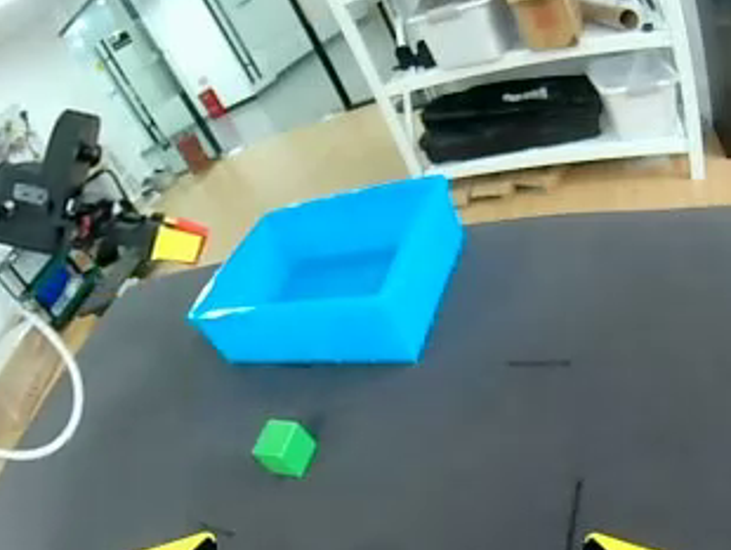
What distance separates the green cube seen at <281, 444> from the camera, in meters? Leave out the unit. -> 0.3
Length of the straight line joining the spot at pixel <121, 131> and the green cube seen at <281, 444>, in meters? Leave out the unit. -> 5.1
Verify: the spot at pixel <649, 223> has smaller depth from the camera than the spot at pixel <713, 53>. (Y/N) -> Y
